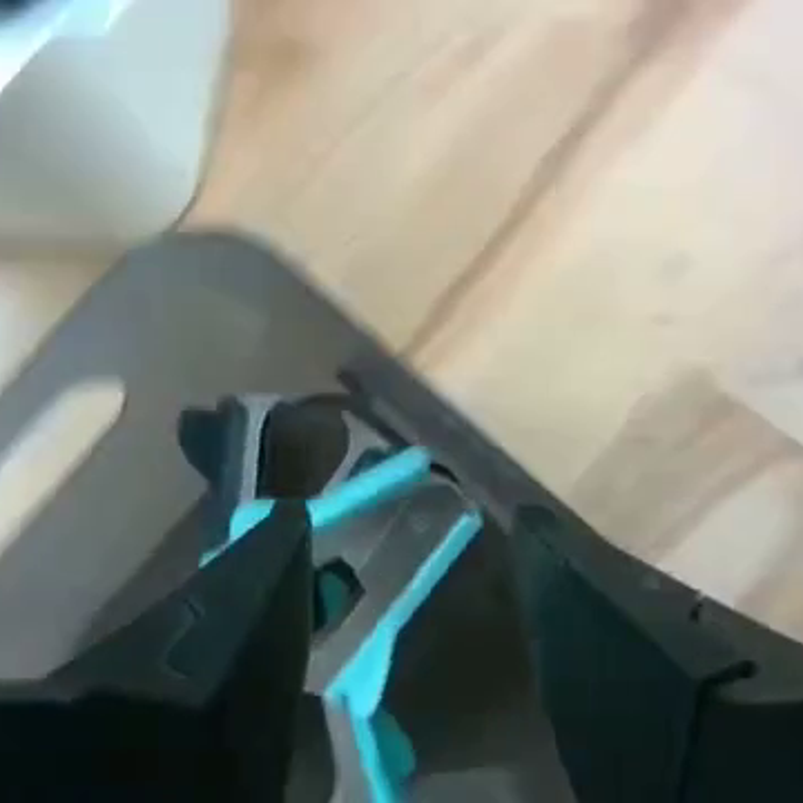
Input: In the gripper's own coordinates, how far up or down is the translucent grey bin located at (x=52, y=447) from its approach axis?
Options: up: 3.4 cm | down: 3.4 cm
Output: down: 3.4 cm
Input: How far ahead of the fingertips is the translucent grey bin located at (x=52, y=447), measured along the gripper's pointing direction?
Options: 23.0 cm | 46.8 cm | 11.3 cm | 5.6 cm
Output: 11.3 cm
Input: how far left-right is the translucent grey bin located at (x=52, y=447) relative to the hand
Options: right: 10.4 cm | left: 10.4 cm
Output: left: 10.4 cm
